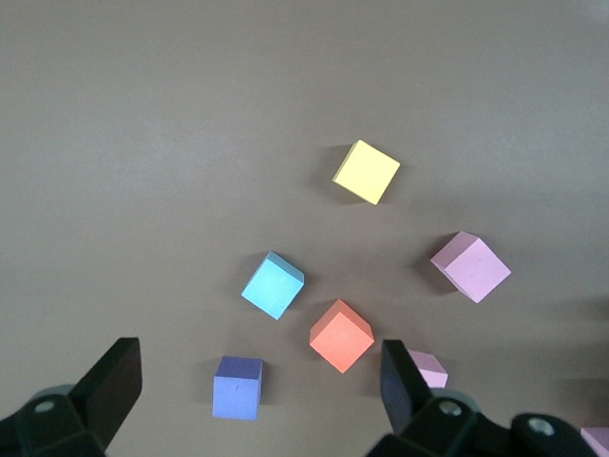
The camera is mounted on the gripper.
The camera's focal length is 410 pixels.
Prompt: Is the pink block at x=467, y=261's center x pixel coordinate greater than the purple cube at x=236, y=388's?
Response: yes

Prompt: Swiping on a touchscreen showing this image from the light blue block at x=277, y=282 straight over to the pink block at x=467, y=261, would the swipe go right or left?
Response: right

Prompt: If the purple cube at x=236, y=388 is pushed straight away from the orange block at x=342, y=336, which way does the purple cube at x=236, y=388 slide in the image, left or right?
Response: left

